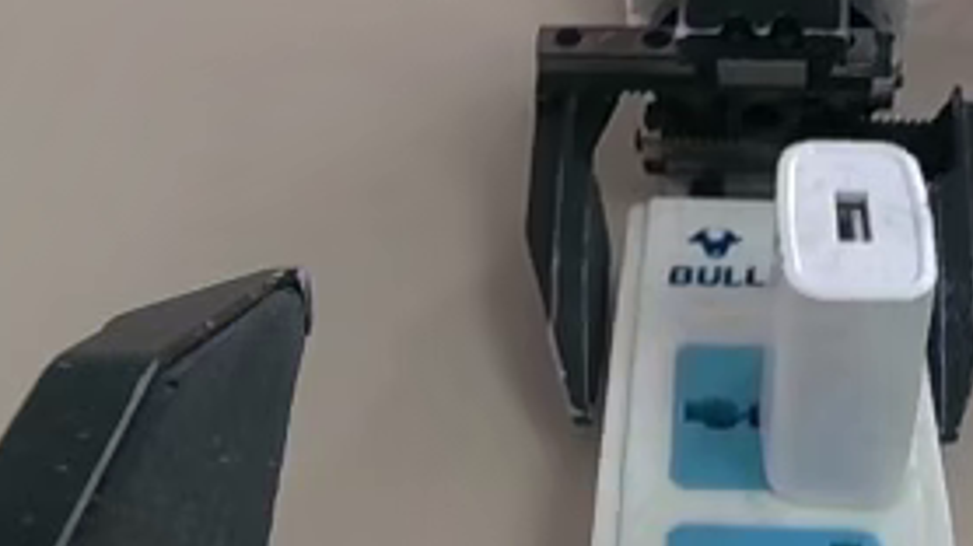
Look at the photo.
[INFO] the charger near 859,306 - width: 2.2 cm.
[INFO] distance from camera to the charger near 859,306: 20.2 cm.
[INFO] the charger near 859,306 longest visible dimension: 5.7 cm.
